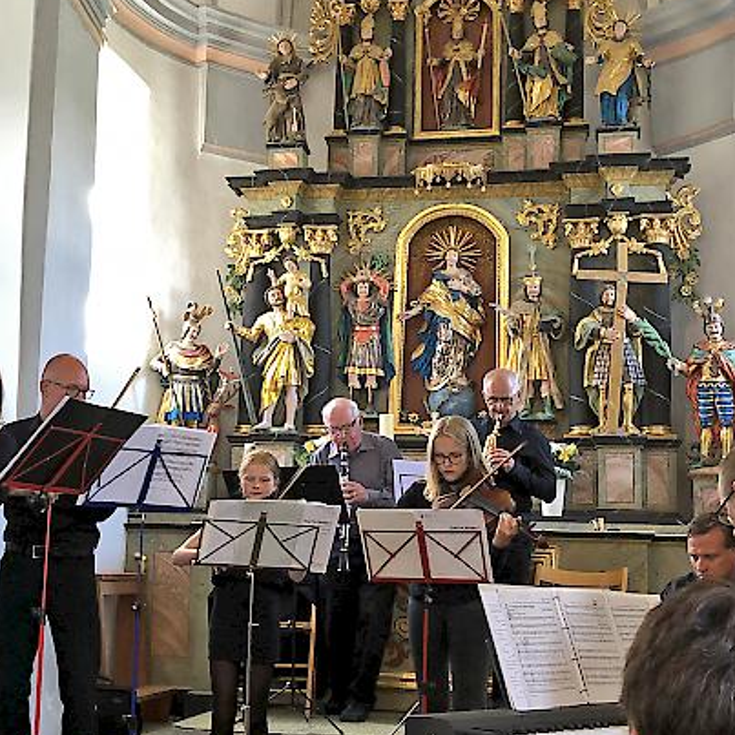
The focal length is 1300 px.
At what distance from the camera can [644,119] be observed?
38.0 ft

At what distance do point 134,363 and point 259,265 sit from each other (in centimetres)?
153

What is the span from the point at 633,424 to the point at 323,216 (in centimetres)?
311

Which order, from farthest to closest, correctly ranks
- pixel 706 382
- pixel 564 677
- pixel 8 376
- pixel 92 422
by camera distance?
1. pixel 706 382
2. pixel 8 376
3. pixel 92 422
4. pixel 564 677

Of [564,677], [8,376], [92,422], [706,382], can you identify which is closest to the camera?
[564,677]

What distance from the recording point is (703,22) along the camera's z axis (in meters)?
11.3

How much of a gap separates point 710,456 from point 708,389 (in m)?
0.53

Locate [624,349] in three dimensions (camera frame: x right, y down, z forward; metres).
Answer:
(2.04, -0.14, 10.48)

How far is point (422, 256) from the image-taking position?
11.2m

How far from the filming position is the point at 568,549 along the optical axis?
29.0 feet

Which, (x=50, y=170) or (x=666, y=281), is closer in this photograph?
(x=50, y=170)

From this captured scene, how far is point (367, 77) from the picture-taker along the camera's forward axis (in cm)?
1142

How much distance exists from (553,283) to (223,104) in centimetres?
331

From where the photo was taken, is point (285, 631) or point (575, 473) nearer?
point (285, 631)

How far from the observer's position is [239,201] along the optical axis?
11.4 meters

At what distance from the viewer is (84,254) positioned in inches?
302

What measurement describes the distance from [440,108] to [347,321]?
2082mm

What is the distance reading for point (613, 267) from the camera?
1065 centimetres

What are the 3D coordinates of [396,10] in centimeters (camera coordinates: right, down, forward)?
(25, -314, 1161)

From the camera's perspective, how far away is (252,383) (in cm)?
1083

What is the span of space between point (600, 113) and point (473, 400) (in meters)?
2.64

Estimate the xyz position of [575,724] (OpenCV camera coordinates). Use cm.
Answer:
(51, 87, 317)

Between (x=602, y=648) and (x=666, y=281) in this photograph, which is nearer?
(x=602, y=648)
